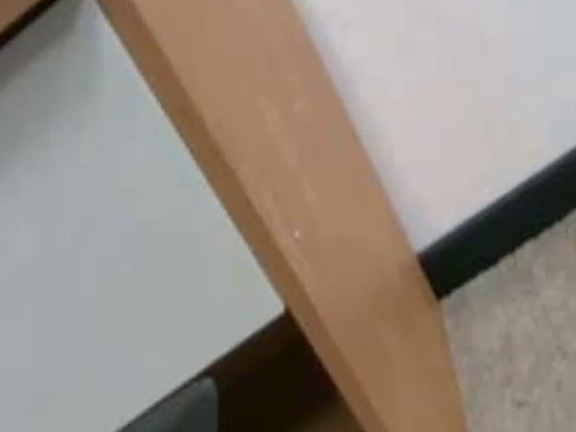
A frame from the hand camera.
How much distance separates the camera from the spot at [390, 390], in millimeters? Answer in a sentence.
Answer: From where the picture was taken, the spot at [390, 390] is about 466 millimeters away.
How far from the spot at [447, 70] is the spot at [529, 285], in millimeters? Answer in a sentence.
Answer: distance from the spot at [529, 285] to the spot at [447, 70] is roughly 190 millimeters
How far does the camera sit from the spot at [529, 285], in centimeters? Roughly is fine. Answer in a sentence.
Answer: The z-distance from the camera to the spot at [529, 285] is 70 centimeters.
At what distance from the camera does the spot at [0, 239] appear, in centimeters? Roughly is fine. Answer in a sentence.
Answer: The depth of the spot at [0, 239] is 37 centimeters.
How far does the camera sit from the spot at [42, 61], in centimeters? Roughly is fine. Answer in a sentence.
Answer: The spot at [42, 61] sits 34 centimeters from the camera.
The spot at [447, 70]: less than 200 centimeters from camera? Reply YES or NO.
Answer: YES
